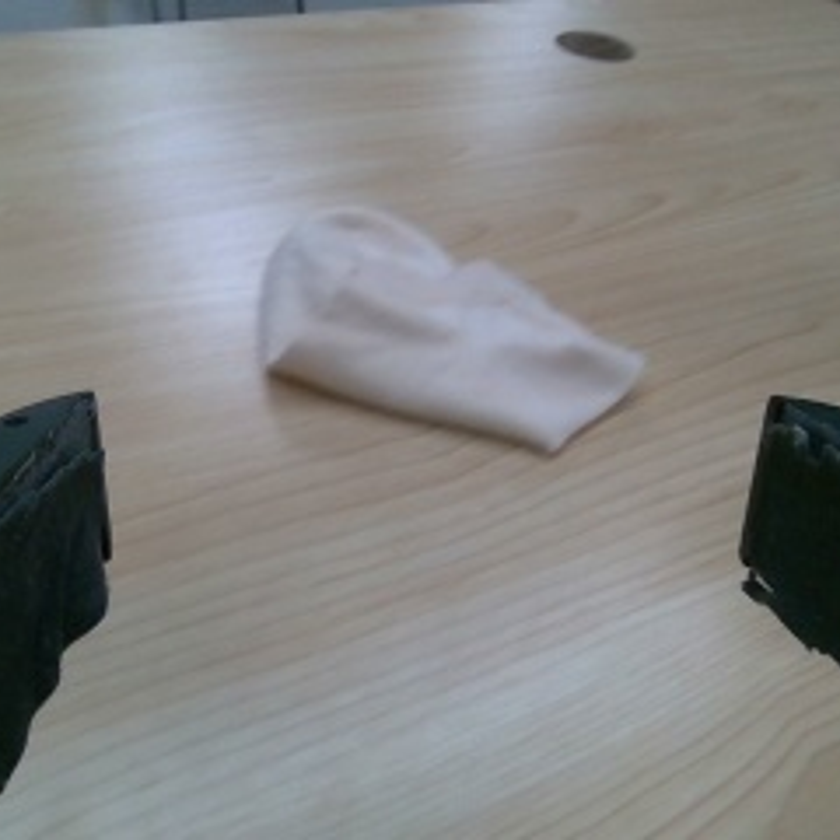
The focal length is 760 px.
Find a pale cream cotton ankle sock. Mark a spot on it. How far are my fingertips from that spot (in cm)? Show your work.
Where the fingertips would meet: pixel (415, 470), depth ≈ 11.4 cm
Pale cream cotton ankle sock: pixel (425, 337), depth ≈ 23.3 cm
Forward = object depth − fingertip depth = 23.3 − 11.4 = 11.9 cm
Right of the fingertips ≈ 1.3 cm
Down from the fingertips ≈ -3.3 cm
Distance = √(forward² + right² + down²) = √(11.9² + 1.3² + (-3.3)²) = 12.4 cm
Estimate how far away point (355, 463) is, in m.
0.22
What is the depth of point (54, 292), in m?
0.26
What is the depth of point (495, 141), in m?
0.36
